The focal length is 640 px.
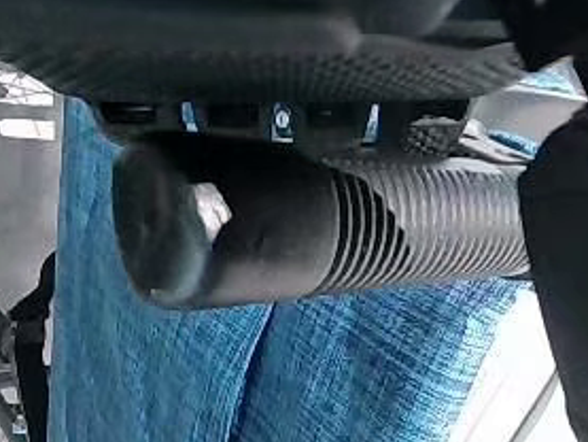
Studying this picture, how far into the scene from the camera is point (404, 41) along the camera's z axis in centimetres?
7.1

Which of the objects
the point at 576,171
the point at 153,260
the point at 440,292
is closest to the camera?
the point at 576,171

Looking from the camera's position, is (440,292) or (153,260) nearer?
(153,260)

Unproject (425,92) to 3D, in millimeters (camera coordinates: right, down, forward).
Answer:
(17, -17, 89)

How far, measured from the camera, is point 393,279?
118 mm

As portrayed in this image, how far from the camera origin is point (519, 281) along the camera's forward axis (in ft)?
0.574

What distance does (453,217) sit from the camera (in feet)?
0.384

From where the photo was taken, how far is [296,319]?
0.764 feet

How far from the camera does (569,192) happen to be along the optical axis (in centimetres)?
6.7

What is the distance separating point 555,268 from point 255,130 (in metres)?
0.051

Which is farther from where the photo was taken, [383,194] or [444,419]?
[444,419]

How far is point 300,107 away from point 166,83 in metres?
0.023

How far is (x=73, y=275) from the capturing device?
0.372 m

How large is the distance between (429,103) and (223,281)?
1.63 inches

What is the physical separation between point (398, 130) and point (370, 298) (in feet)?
0.348

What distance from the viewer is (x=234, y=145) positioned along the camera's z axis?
0.329 ft

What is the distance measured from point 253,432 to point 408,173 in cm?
16.6

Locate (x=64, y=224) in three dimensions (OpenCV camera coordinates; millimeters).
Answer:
(-137, 2, 384)

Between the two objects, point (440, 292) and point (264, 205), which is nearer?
point (264, 205)

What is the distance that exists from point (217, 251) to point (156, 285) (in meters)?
0.011

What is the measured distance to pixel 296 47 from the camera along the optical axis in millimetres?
71

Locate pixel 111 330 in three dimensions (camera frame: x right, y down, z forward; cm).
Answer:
(-9.8, 5.8, 33.6)

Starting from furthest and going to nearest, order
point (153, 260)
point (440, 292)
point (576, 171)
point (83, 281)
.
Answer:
point (83, 281) → point (440, 292) → point (153, 260) → point (576, 171)
